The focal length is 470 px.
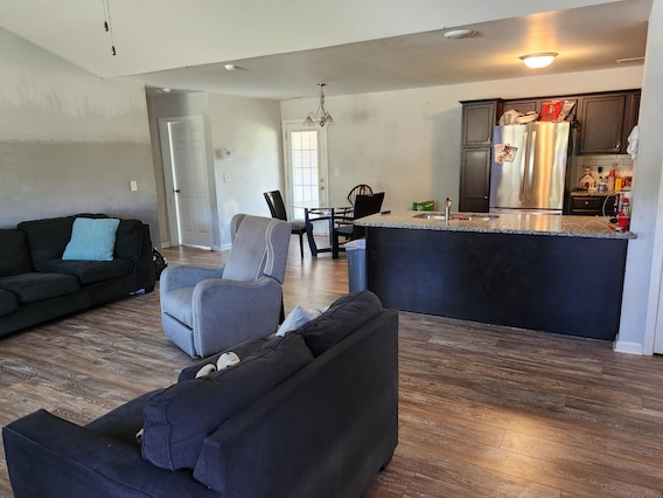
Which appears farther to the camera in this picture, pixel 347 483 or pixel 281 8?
pixel 281 8

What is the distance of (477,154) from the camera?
616cm

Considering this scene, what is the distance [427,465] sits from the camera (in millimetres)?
2160

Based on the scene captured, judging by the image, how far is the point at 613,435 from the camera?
2380 mm

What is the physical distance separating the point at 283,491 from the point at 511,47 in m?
4.32

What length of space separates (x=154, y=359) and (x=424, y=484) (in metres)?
2.16

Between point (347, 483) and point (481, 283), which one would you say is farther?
point (481, 283)

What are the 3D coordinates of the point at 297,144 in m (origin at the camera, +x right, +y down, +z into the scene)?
(-0.62, -1.88, 8.54)

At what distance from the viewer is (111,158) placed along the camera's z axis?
5510mm

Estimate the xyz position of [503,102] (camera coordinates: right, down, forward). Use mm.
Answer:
(2217, -1884, 6135)

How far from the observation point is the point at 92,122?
5.30m

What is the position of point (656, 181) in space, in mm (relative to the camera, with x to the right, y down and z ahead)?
(2139, -440, 3136)

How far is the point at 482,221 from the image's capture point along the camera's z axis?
4.05 m

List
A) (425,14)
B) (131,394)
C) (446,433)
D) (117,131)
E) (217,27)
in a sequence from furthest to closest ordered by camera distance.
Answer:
(117,131) > (217,27) > (425,14) > (131,394) > (446,433)

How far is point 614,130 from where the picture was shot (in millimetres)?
5560

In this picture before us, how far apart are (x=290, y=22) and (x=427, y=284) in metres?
2.46

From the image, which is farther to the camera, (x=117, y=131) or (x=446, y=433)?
(x=117, y=131)

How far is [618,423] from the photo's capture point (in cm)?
248

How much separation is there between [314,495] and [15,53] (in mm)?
5109

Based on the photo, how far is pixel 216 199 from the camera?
284 inches

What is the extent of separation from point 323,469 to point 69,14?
4604 mm

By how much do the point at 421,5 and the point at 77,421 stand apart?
347 cm

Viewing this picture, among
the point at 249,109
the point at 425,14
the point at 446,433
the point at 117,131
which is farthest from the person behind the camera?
the point at 249,109
